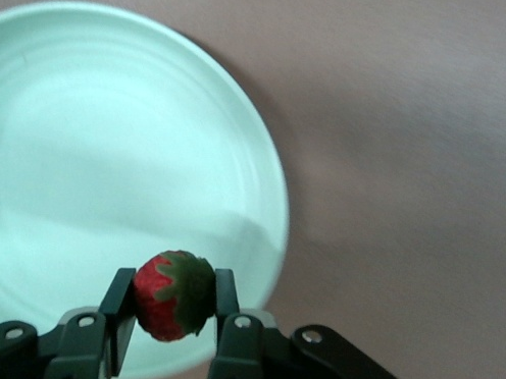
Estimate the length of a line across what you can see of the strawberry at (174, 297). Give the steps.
Physical span ≈ 3.2 cm
Edges: (174, 251), (174, 340)
Apparent span = 340 - 251 = 89 px
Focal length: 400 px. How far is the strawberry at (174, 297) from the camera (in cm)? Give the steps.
Depth = focal length · physical span / apparent span = 400 · 3.2 / 89 = 14.4 cm
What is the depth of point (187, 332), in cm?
14.4
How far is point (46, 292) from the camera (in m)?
0.233
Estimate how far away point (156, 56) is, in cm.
18.3
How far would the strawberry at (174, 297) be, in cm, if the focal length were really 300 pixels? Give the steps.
Depth = focal length · physical span / apparent span = 300 · 3.2 / 89 = 10.8 cm
